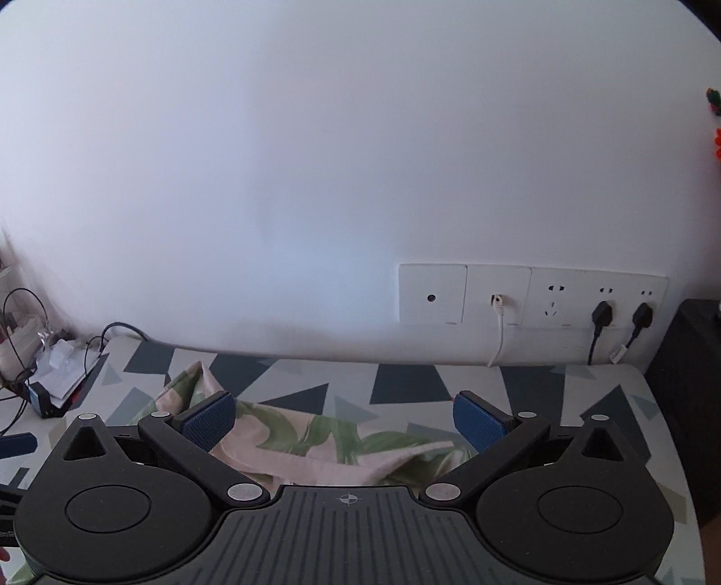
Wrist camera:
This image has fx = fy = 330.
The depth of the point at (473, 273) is 42.0 cm.
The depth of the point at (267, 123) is 34.5 cm.
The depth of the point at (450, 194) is 36.8 cm.
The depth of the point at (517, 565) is 3.4 cm.
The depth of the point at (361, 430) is 36.6 cm.
